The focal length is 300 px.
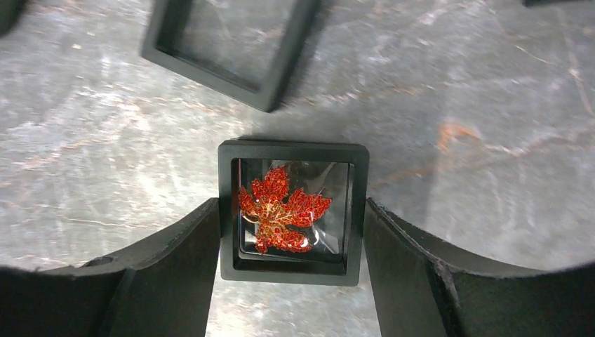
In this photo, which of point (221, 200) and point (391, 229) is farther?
point (221, 200)

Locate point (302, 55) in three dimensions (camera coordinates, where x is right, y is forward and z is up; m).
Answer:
(0.003, 0.150, 0.056)

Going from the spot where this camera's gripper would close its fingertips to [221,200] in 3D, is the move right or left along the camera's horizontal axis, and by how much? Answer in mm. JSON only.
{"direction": "left", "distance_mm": 33}

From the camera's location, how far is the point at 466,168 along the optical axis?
0.483ft

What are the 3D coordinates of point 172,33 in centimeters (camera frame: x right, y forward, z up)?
(-6.4, 15.6, 7.0)

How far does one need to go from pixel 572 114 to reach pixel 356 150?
98mm

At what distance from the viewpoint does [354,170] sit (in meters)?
0.137

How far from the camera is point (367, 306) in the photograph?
0.172 meters

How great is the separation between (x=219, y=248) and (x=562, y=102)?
6.57 inches

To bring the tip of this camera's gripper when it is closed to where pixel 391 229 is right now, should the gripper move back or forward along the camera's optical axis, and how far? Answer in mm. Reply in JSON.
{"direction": "back", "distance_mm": 46}

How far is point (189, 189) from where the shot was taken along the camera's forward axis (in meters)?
0.177

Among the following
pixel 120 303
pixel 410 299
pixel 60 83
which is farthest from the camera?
pixel 60 83

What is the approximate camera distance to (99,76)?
173 millimetres

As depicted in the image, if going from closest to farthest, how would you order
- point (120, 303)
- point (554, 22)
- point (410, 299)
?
point (120, 303), point (410, 299), point (554, 22)

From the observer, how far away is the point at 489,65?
137mm

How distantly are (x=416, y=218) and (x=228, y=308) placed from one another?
0.414ft

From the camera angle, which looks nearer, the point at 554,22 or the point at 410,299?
the point at 410,299

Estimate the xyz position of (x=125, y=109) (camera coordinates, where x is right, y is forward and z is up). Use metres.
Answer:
(-0.098, 0.174, 0.035)

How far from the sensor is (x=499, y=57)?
13.5cm

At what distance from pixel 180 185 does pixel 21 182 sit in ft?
0.382

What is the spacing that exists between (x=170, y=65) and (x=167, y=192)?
0.239 feet

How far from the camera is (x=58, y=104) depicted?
18.2 centimetres

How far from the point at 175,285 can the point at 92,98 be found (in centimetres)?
14.5

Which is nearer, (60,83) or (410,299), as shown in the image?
(410,299)

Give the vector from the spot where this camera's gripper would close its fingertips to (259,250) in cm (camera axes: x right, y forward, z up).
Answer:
(-1.7, 0.4, -2.4)

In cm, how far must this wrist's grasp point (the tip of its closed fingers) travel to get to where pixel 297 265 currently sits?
3.2

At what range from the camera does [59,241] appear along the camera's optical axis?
20.4cm
